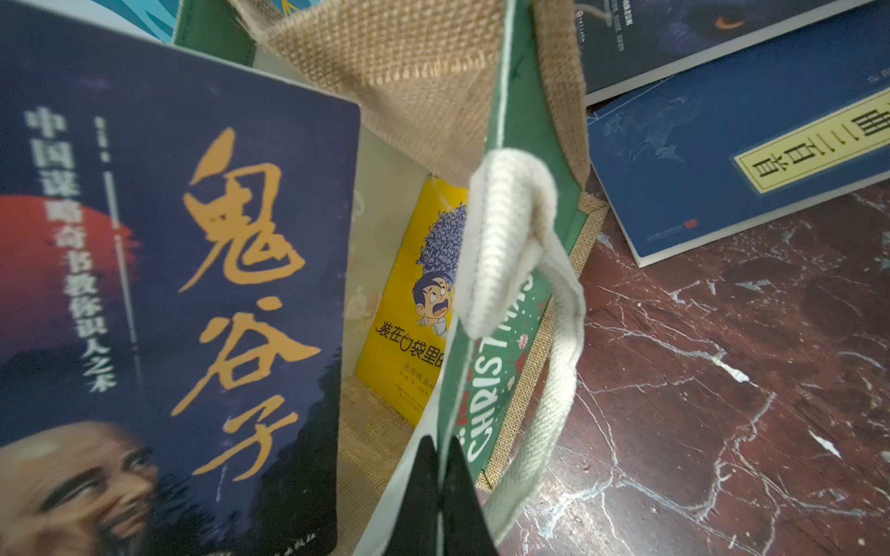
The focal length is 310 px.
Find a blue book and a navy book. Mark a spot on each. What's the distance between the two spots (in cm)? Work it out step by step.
Blue book: pixel (755, 135), depth ≈ 21.2 cm
Navy book: pixel (177, 168), depth ≈ 8.5 cm
Offset in the image plane ≈ 29.4 cm
Depth offset = 21.2 - 8.5 = 12.7 cm
Distance = √(offset in the image plane² + depth offset²) = √(29.4² + 12.7²) = 32.0 cm
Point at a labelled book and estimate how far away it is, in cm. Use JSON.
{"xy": [644, 41], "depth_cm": 24.8}
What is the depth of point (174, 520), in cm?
11.9
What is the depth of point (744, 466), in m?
0.20
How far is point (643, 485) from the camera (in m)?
0.23
